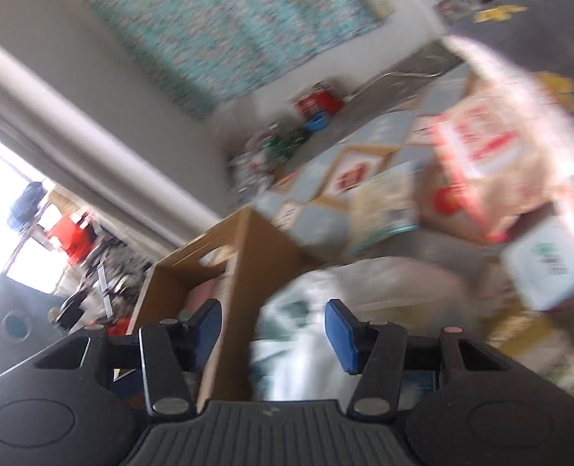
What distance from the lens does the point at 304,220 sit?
0.62 meters

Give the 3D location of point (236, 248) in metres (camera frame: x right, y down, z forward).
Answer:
(-0.067, 0.020, 0.454)

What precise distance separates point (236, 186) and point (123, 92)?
2.960 ft

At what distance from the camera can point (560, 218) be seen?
0.702 feet

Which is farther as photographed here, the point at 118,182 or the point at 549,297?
the point at 118,182

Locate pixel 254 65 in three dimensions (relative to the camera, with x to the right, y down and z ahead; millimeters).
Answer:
(-180, -971, 1807)

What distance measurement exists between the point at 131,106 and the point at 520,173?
1928mm

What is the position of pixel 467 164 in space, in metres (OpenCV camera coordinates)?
(0.205, -0.076, 0.342)

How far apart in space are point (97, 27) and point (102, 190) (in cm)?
108.8

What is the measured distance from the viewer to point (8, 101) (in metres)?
1.29

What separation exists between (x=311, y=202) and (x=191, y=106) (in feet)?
5.70

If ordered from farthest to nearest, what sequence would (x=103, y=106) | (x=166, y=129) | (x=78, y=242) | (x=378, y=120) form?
(x=78, y=242) → (x=166, y=129) → (x=103, y=106) → (x=378, y=120)

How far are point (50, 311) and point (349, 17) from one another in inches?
114.79

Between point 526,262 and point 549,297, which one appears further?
point 526,262

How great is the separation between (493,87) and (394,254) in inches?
10.14

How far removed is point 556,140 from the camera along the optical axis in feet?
0.83

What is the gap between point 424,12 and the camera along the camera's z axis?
121.5 cm

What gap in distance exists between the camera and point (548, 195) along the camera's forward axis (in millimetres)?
276

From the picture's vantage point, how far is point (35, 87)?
50.30 inches

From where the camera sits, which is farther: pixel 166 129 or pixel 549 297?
pixel 166 129

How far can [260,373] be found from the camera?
317 millimetres

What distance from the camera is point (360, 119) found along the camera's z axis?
5.492 feet

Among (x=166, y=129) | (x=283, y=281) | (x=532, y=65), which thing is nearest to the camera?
(x=532, y=65)
